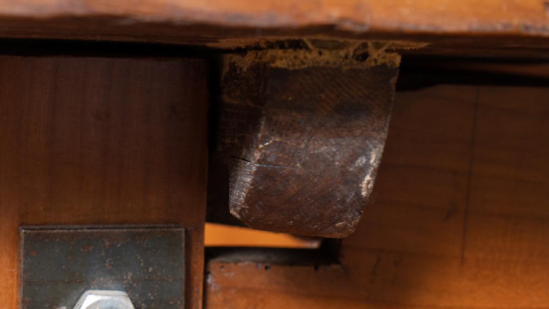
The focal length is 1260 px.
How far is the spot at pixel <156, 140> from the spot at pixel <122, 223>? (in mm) That's roughly 23mm.
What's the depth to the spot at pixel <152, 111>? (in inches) Approximately 12.5in.
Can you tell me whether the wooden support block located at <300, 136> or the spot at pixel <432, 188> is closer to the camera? The wooden support block located at <300, 136> is the nearer one.
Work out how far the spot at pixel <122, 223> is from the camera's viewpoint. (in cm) It's roughly 32.0cm from the lens.
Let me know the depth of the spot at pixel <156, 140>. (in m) It's about 0.319m away.
